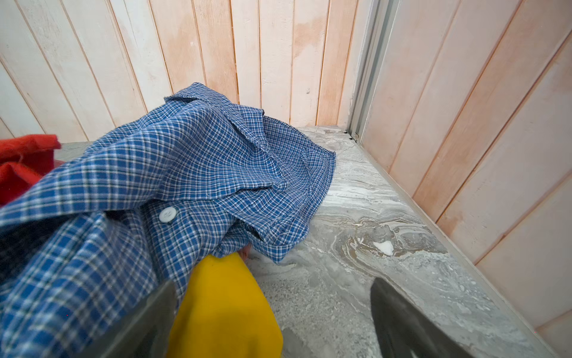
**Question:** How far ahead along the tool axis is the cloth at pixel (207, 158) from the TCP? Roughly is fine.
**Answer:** 0.11 metres

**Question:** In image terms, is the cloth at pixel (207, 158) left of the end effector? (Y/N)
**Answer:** Y

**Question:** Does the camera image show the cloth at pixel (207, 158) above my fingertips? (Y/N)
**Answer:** Y

